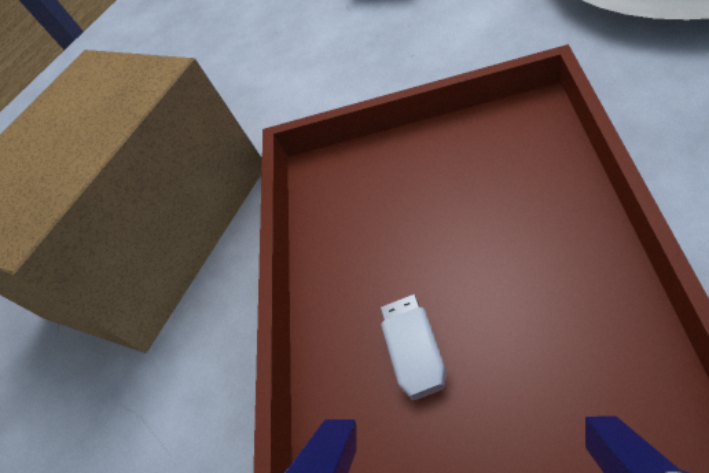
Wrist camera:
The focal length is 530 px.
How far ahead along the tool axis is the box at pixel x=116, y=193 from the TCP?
Approximately 7.8 centimetres
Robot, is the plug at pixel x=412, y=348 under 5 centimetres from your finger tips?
Nope
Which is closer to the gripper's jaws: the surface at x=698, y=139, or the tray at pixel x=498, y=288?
The tray at pixel x=498, y=288
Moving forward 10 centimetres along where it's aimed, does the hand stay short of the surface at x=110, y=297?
Nope
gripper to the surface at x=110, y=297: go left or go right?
Left
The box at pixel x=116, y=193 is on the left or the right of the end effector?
Left
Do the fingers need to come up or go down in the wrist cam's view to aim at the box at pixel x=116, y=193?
Up
